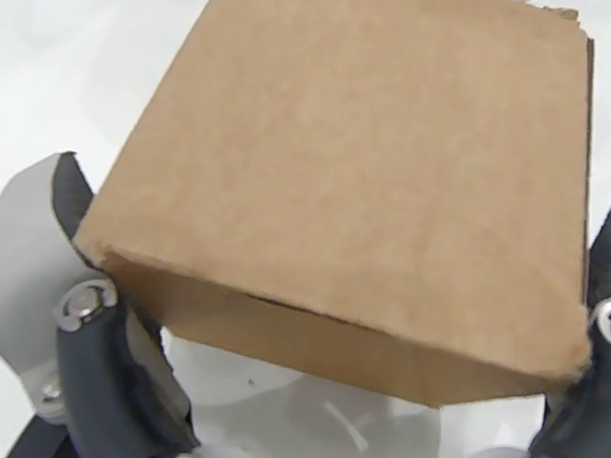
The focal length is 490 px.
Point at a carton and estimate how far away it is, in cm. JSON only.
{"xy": [365, 156], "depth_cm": 8.5}
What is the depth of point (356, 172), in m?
0.084
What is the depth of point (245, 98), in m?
0.088
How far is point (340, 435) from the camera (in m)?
0.133
